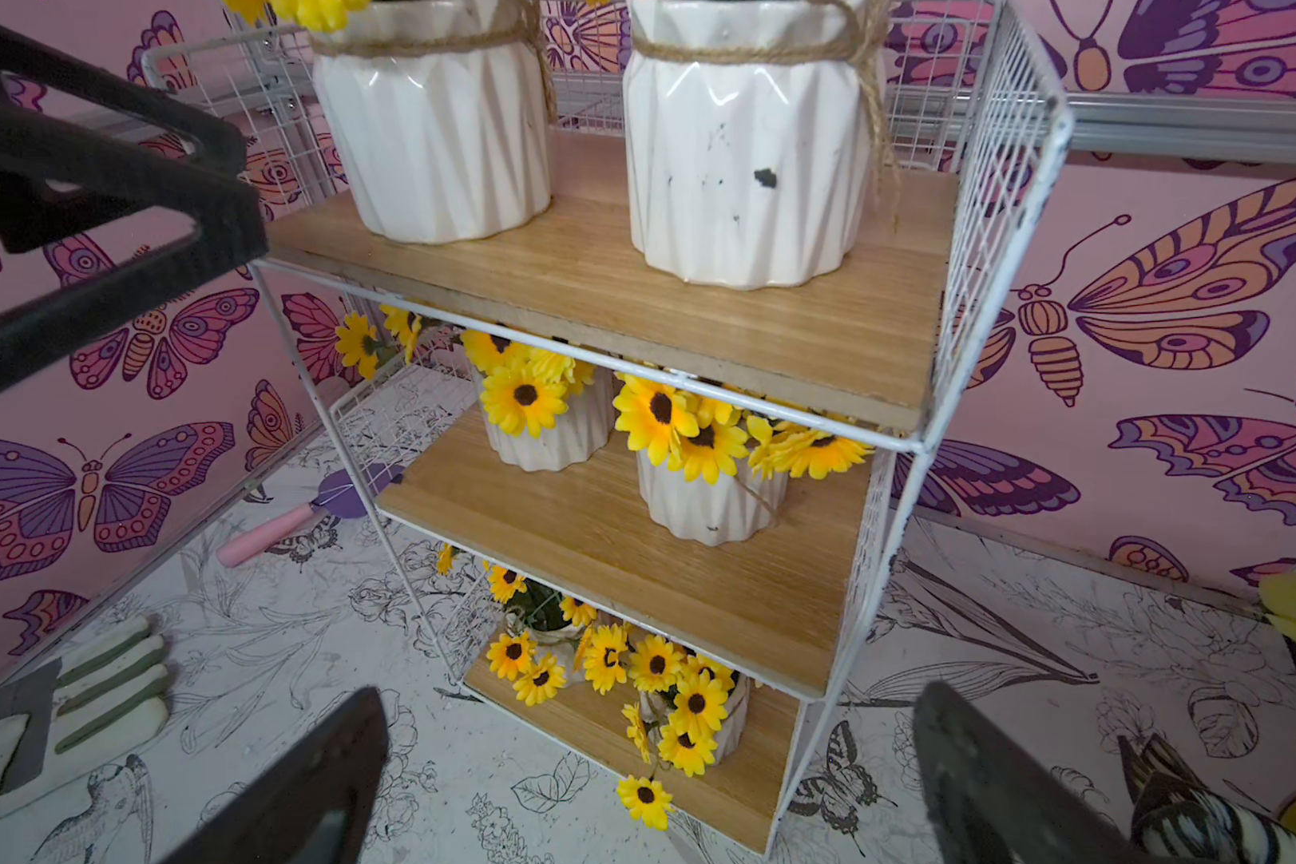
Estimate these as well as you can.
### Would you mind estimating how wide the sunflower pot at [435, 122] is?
8 cm

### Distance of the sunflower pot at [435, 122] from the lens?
20 cm

